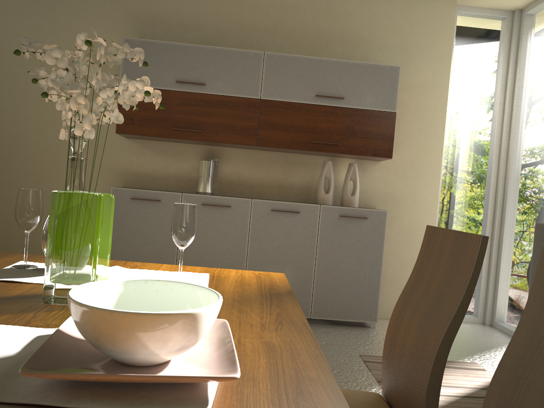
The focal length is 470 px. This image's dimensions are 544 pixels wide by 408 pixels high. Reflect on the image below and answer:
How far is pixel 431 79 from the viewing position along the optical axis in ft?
14.3

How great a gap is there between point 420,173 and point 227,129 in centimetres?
183

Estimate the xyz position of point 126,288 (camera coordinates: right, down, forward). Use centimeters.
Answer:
(-25, 15, 83)

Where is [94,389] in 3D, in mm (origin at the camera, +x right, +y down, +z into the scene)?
(-237, 247, 628)

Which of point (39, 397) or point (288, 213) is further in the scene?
point (288, 213)

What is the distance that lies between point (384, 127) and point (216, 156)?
149 centimetres

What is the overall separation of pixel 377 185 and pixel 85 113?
3599 mm

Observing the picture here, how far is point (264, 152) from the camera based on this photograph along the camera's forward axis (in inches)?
168

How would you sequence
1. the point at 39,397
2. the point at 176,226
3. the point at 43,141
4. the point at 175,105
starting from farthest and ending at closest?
the point at 43,141
the point at 175,105
the point at 176,226
the point at 39,397

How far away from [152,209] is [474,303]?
3146 mm

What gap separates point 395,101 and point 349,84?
42cm

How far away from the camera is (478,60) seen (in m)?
4.48

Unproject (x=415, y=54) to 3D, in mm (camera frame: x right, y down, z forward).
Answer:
(1315, -1374, 4328)

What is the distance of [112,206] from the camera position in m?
1.12

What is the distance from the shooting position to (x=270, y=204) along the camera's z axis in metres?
3.94

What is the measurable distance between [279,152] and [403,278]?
164 centimetres

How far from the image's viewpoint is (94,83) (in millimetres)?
1023

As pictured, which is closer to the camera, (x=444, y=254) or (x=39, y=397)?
(x=39, y=397)

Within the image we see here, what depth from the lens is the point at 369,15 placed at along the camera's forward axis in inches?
169

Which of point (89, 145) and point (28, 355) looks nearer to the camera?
point (28, 355)

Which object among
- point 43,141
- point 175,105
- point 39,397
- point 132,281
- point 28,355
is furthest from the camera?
point 43,141

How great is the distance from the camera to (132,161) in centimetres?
420

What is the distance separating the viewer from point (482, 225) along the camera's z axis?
178 inches
